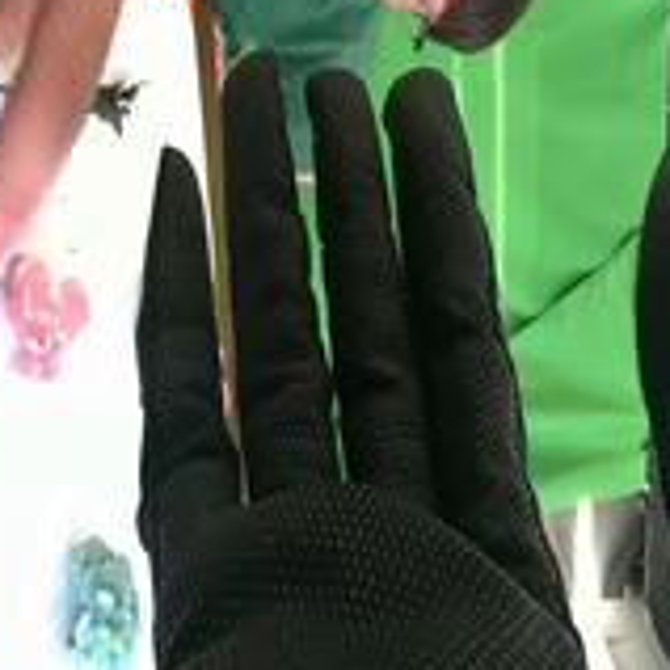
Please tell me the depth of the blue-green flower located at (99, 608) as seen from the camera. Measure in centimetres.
23.3 cm.

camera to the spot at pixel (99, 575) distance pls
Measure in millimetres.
240 mm.

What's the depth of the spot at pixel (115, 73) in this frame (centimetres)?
29.1 cm.

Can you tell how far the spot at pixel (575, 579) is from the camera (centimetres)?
330.8 cm.

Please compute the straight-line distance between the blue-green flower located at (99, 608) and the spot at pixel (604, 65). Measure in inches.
58.2 in.

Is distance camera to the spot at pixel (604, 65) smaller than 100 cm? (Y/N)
N.

